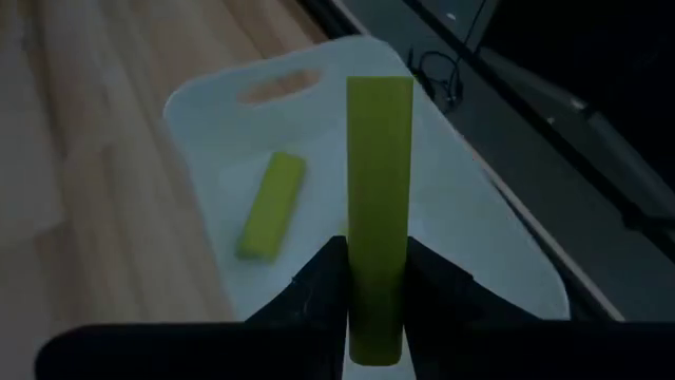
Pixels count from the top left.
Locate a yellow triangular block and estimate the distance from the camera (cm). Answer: There isn't a yellow triangular block in this view.
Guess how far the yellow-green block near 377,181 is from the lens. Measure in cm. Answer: Somewhere near 8.1 cm.
